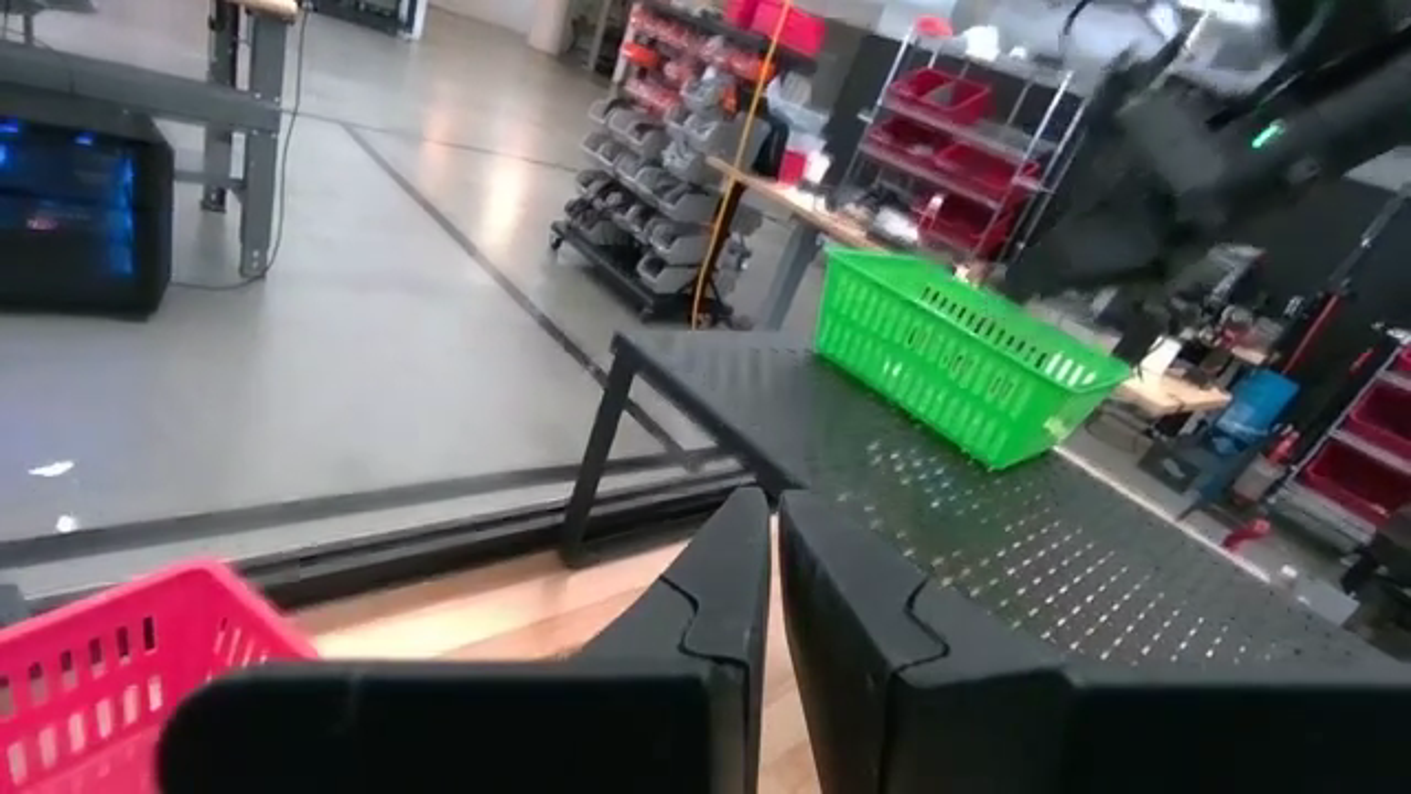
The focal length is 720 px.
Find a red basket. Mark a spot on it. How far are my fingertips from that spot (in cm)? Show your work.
Where the fingertips would meet: pixel (777, 528), depth ≈ 11.0 cm
Red basket: pixel (933, 91), depth ≈ 477.6 cm
Forward = object depth − fingertip depth = 477.6 − 11.0 = 466.6 cm
Right of the fingertips ≈ 148.3 cm
Down from the fingertips ≈ -211.7 cm
Total distance = √(forward² + right² + down²) = √(466.6² + 148.3² + (-211.7)²) = 533.4 cm
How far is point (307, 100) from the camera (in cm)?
420.3
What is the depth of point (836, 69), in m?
5.15
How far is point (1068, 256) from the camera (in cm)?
39.5
